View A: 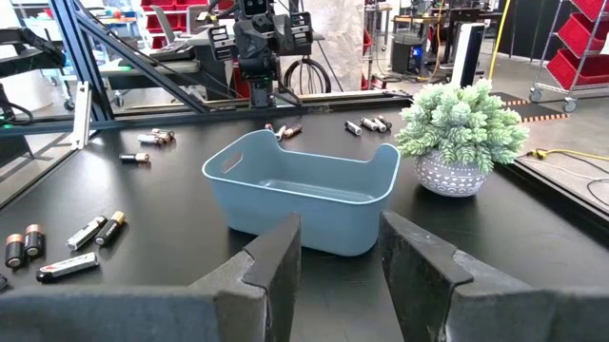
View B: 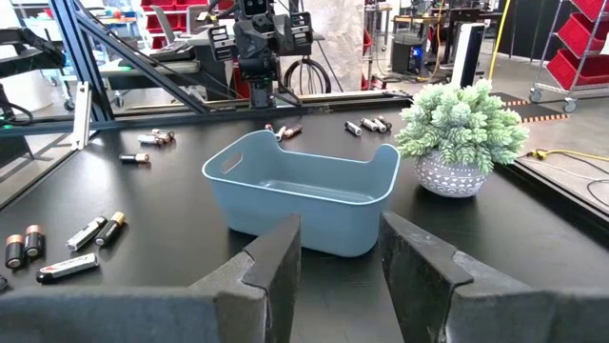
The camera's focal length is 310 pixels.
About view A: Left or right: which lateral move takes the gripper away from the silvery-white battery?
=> Right
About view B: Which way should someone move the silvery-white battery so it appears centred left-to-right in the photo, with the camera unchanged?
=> Right
